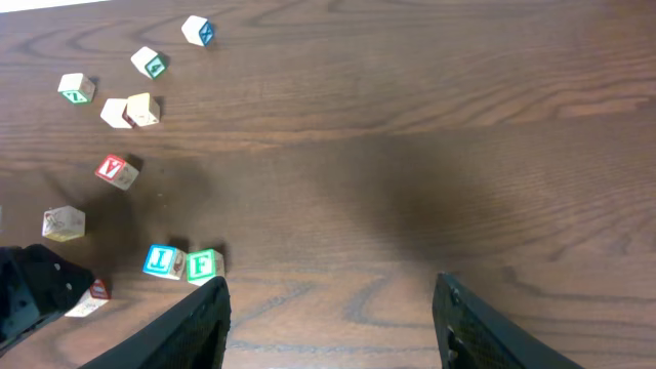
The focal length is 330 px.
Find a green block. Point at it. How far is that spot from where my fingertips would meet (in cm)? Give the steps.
Where the fingertips would meet: pixel (324, 305), depth ≈ 9.5 cm
Green block: pixel (206, 268), depth ≈ 34.8 cm
Ahead = object depth - fingertip depth = 34.8 - 9.5 = 25.3 cm
Right of the fingertips ≈ -12.4 cm
Down from the fingertips ≈ 5.4 cm
Straight-line distance = sqrt(ahead^2 + right^2 + down^2) = sqrt(25.3^2 + (-12.4)^2 + 5.4^2) = 28.7 cm
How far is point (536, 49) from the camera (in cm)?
47.5
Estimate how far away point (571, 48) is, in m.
0.471
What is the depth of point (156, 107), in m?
0.466
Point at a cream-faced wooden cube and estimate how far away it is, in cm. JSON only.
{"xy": [63, 229], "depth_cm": 37.9}
